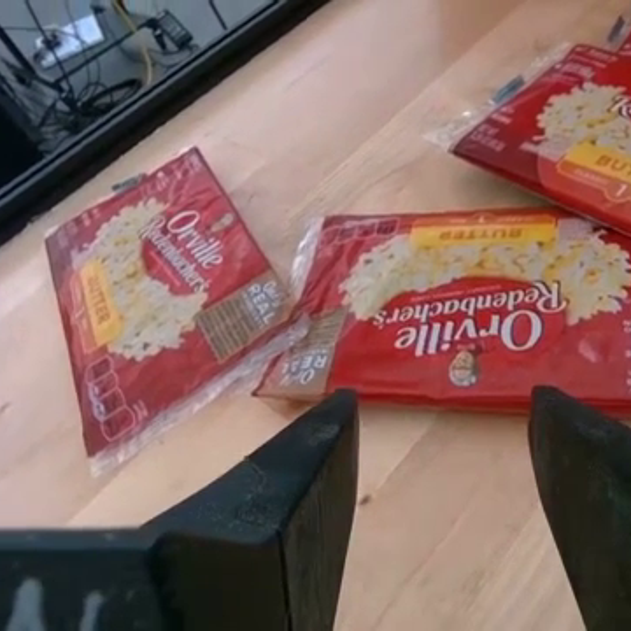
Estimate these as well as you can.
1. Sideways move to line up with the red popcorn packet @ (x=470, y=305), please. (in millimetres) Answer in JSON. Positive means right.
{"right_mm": 18}
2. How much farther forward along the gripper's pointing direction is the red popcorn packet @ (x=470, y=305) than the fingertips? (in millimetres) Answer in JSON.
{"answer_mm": 109}
